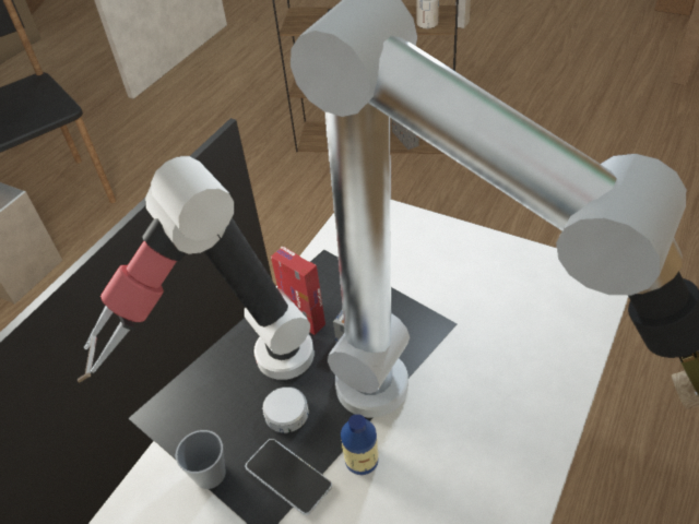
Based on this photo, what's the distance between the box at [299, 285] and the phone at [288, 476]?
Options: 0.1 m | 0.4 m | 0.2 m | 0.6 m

0.4 m

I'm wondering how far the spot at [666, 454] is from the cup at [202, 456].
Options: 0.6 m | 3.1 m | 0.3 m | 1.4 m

1.4 m

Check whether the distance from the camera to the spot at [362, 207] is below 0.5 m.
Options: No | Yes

No

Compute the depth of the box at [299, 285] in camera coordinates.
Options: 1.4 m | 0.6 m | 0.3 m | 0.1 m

1.4 m

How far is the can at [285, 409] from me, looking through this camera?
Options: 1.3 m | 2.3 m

1.3 m

